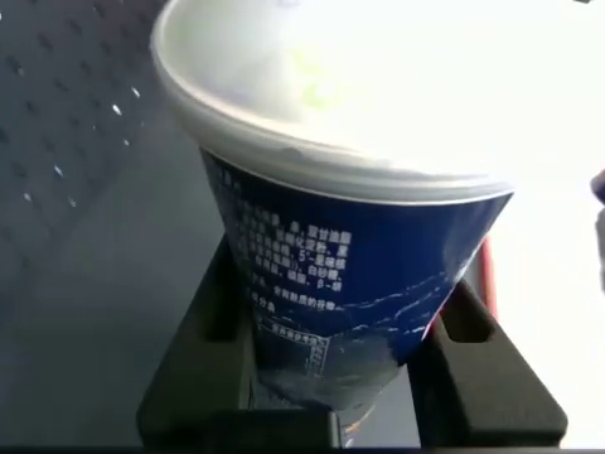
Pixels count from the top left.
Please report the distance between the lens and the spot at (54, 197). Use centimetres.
Maybe 27.7 cm.

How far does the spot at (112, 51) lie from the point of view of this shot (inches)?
Around 11.5 in.

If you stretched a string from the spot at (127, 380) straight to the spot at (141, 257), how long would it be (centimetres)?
It's about 8.4 cm.

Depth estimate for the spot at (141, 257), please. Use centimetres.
Around 27.9 cm.

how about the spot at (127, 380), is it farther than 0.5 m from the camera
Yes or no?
No

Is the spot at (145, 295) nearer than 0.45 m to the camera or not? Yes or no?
Yes

